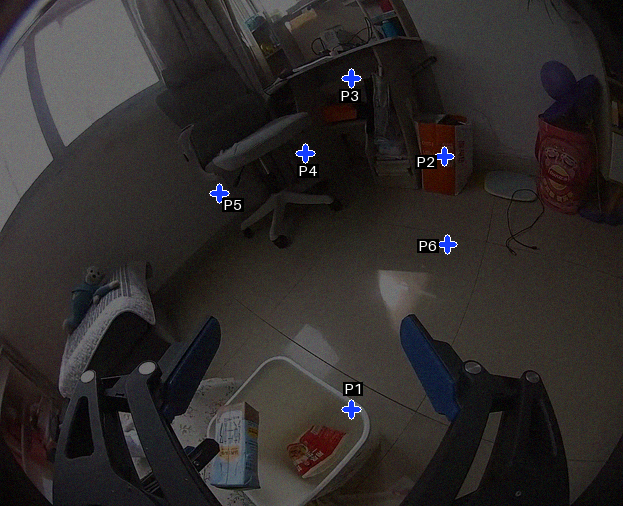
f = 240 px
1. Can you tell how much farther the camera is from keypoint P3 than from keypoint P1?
78.0 cm
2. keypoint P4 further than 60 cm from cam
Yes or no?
yes
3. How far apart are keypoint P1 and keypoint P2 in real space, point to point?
94.6 cm
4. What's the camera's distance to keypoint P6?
73.7 cm
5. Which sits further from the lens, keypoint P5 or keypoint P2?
keypoint P5
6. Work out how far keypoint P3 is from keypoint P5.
102.9 cm
